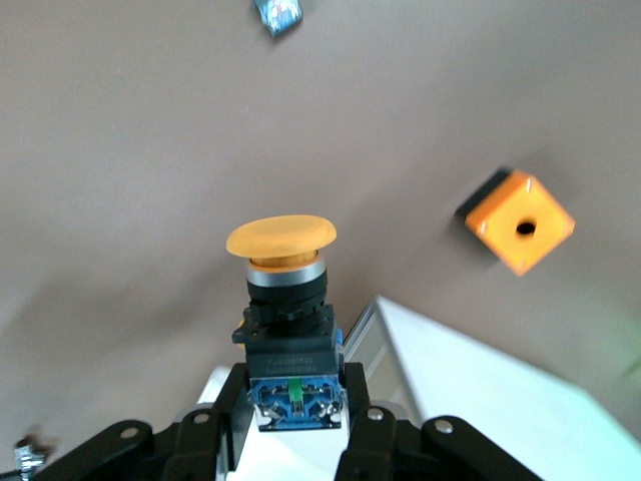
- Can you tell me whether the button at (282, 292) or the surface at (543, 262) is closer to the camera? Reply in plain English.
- The button at (282, 292) is closest.
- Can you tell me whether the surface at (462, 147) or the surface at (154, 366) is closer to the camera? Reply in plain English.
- The surface at (462, 147) is closest.
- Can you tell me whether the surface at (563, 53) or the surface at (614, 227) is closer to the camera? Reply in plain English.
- The surface at (563, 53) is closest.
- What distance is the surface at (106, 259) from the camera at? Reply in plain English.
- The camera is 45.3 cm from the surface at (106, 259).
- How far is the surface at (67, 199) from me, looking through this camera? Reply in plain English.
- Approximately 42.6 cm.
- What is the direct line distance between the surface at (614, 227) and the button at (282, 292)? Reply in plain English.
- That's roughly 48.8 cm.
